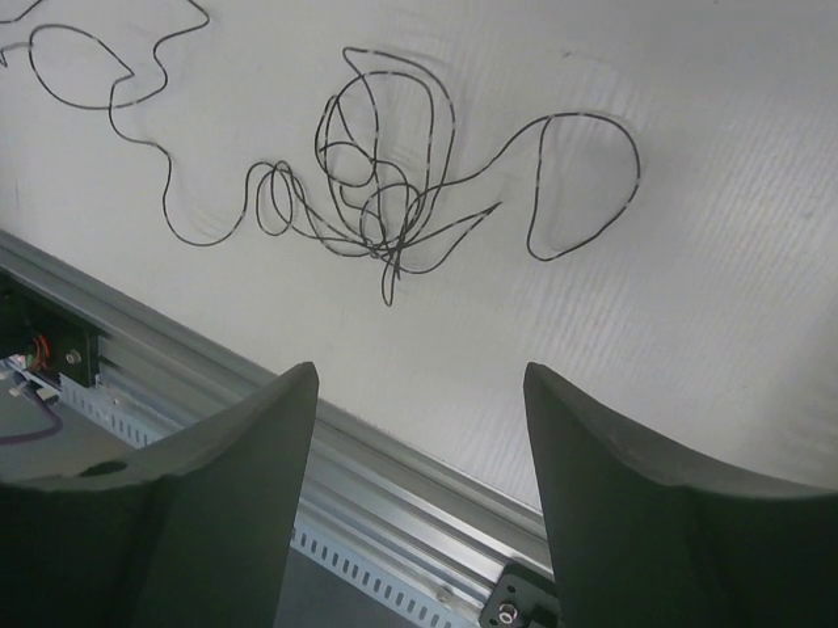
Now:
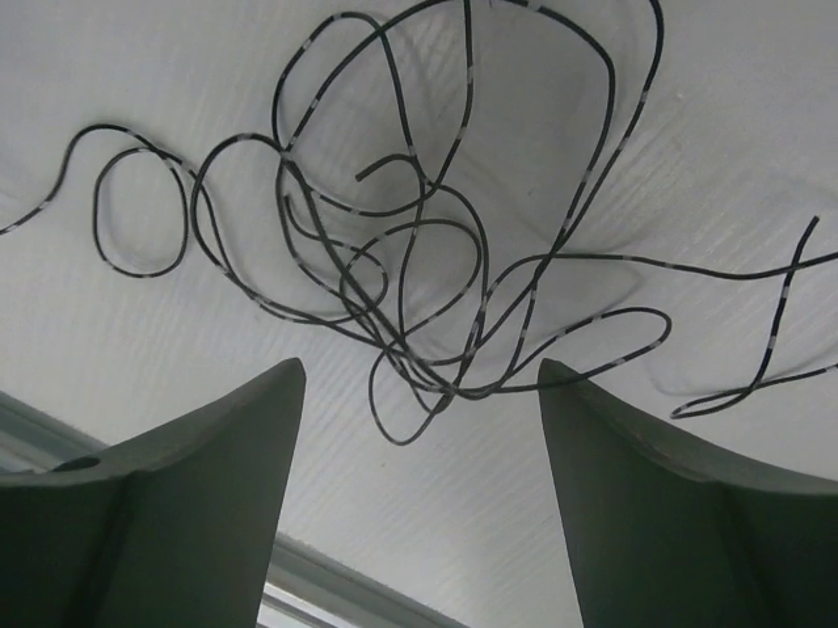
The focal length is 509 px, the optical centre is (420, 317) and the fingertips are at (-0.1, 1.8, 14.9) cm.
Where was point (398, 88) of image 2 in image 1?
[344, 123]
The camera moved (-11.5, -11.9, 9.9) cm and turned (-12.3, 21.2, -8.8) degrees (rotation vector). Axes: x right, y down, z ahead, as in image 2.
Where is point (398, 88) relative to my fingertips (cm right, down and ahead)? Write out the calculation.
In image 1: (344, 123)
Lens distortion: small
With the camera's turn undone = (344, 123) rotated by (12.3, -21.2, 8.8) degrees = (156, -84)
Disparity in x = 156 - 398 = -242 px
Pixels from centre = 156 - 420 = -264 px
Depth = (focal length × move right - pixels from centre × move ahead) / disparity = (509 × (-11.5) - (-264) × 9.9) / (-242) = (-5853.5 - (-2613.6)) / (-242) = -3239.9 / (-242) = 13.4 cm
Right of the camera = (x - centre x) × depth / focal length = (398 - 420) × 13.4 / 509 = -0.6 cm
Down from the camera = (y - centre y) × depth / focal length = (88 - 317) × 13.4 / 509 = -6.0 cm
Offset = (right, down, depth) - fingertips = (-0.6, -6.0, 13.4) - (-0.1, 1.8, 14.9) = (-0.5, -7.8, -1.5) cm
Between the fingers? no
